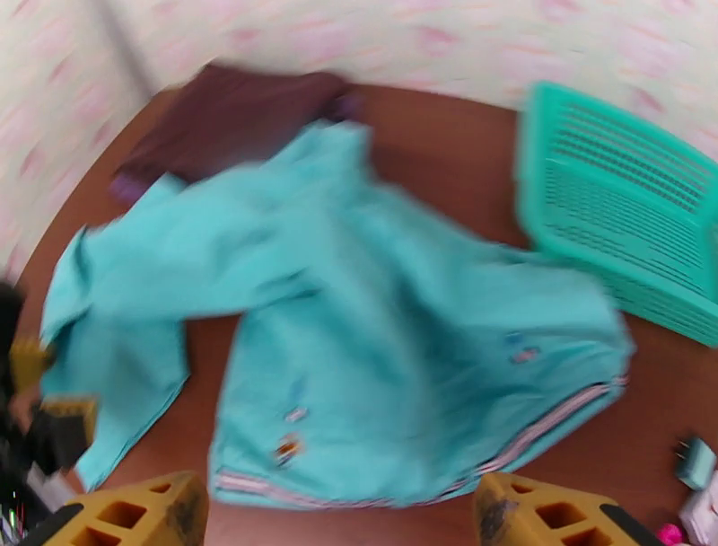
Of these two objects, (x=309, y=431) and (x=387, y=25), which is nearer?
(x=309, y=431)

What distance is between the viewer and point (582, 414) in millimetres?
270

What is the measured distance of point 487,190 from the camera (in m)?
0.40

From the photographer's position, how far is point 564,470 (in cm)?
25.9

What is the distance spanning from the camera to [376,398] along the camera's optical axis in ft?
0.92

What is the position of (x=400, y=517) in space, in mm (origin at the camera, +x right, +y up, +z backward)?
(39, -176, -264)

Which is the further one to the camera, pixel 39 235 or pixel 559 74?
pixel 39 235

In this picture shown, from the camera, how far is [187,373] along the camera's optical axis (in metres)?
0.34

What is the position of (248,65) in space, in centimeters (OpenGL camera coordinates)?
(-18.6, 41.9, -56.0)

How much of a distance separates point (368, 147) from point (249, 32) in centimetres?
32.3

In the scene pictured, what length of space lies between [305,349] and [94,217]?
1.451 feet

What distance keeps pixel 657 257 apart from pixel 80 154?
0.99 m

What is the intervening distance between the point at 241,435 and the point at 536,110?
42.3 centimetres

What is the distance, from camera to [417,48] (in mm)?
447

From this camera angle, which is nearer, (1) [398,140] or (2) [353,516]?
(2) [353,516]

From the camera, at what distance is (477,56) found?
16.60 inches

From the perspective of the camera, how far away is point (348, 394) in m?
0.29

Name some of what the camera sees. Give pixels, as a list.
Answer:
- trousers (385, 341)
- teal mesh basket (619, 224)
